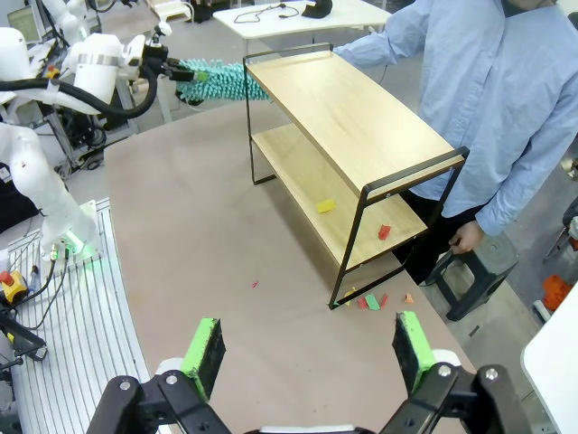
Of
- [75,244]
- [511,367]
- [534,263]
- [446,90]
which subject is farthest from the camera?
[534,263]

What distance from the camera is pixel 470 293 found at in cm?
129.3

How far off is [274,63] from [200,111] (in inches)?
84.64

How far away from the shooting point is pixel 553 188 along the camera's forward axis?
215.4cm

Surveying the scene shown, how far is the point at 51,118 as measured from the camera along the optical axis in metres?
1.795

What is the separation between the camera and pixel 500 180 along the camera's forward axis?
26.72 inches

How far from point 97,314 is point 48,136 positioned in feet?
6.251

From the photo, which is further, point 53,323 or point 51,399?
point 53,323

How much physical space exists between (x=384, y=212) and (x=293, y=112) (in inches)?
10.22

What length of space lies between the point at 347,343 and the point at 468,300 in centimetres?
101.7

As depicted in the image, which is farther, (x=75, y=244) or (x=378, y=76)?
(x=378, y=76)

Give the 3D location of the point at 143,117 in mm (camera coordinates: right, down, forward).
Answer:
(-1215, -902, 2445)

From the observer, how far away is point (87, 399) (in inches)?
24.83

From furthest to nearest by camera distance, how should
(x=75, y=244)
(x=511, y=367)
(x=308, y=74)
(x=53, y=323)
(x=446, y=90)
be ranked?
(x=511, y=367) → (x=75, y=244) → (x=53, y=323) → (x=446, y=90) → (x=308, y=74)

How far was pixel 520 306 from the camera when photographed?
1560mm

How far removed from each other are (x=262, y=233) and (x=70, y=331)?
614mm

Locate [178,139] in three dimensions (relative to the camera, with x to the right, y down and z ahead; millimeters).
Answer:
(-354, -274, 985)

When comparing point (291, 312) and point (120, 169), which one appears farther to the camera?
point (120, 169)

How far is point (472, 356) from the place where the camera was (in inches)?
55.46

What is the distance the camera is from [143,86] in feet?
8.630

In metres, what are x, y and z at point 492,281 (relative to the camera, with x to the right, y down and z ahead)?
(0.866, 0.240, 1.182)

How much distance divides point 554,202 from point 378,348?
252.7cm

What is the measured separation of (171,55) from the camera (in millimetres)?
3162
